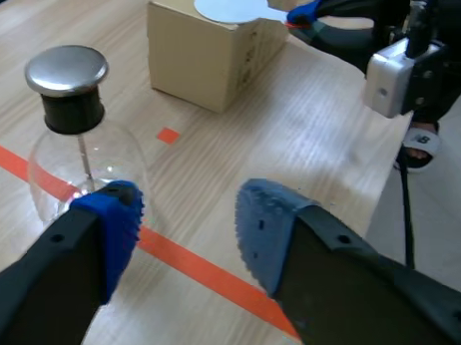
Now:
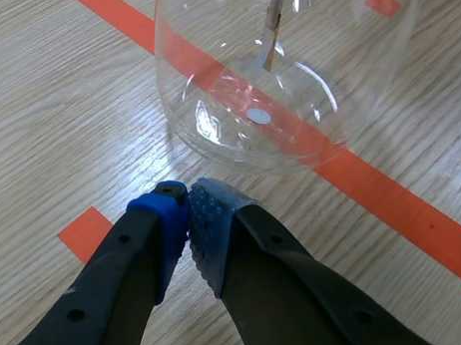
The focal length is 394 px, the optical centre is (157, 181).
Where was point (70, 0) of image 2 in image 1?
out of view
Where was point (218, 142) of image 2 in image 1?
hidden
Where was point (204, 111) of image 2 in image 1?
hidden
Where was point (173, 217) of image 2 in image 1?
on the gripper
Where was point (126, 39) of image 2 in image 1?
[18, 179]
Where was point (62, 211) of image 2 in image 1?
out of view
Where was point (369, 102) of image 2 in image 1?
[156, 197]
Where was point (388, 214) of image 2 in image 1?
[165, 256]
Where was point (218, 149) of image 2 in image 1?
hidden
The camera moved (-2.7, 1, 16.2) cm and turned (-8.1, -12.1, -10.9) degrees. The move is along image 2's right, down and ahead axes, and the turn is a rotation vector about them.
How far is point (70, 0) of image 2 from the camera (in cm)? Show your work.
Same point in image 1: out of view, so can't triangulate
Depth by eye: about 25.4 cm
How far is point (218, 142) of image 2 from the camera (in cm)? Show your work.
Same point in image 1: hidden, so can't triangulate
Depth by eye: about 18.3 cm
